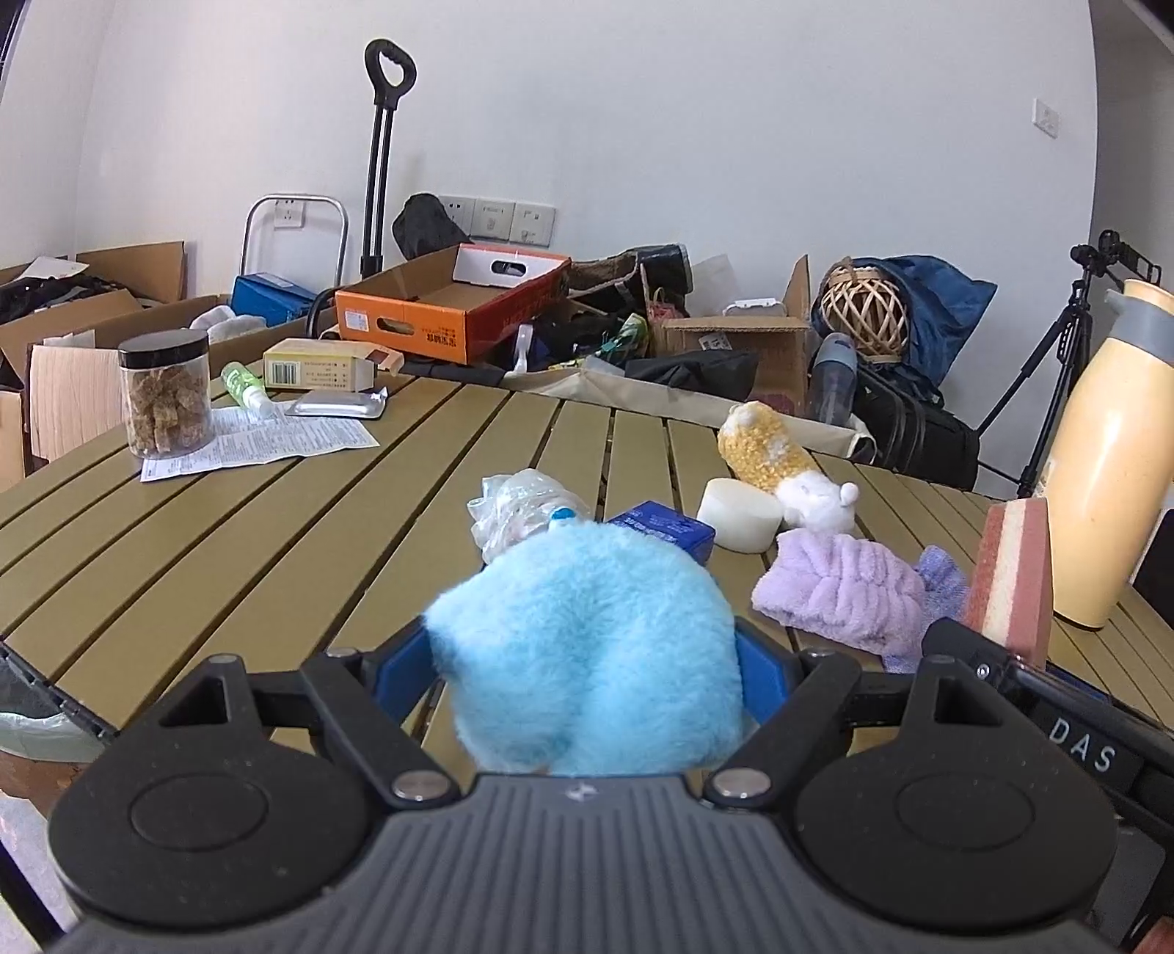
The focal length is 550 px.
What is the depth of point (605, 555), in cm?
13.1
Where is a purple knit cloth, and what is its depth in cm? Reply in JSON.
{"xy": [943, 588], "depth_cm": 33.2}
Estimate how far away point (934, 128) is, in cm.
85.8
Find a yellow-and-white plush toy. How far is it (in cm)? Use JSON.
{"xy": [778, 459], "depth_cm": 39.0}
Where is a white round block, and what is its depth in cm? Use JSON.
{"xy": [738, 514], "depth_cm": 36.6}
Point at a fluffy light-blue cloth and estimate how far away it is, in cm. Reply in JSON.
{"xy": [588, 654], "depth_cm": 11.8}
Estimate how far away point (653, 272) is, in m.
0.917
